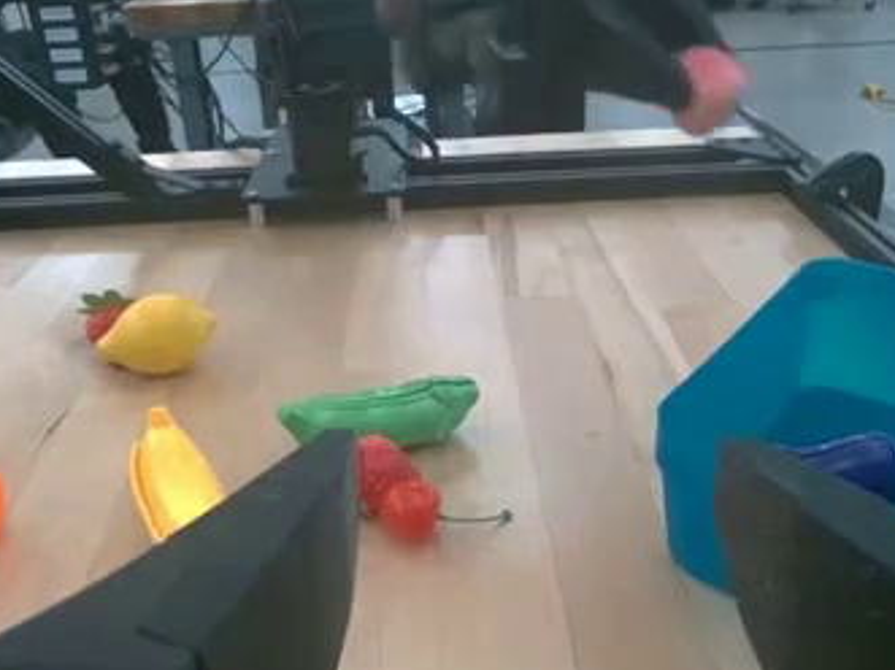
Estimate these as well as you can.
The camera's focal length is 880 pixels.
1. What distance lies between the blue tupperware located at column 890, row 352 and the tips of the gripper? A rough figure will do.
38 centimeters.
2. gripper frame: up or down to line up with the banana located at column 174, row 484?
Down.
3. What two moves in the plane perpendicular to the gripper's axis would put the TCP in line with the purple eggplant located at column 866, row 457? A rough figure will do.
16 centimeters to the right, 11 centimeters down.
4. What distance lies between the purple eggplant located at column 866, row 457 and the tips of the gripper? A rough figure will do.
29 centimeters.
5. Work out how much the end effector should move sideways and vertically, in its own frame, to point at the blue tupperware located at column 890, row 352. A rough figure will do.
20 centimeters to the right, 10 centimeters down.
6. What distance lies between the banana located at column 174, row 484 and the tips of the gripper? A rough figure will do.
28 centimeters.
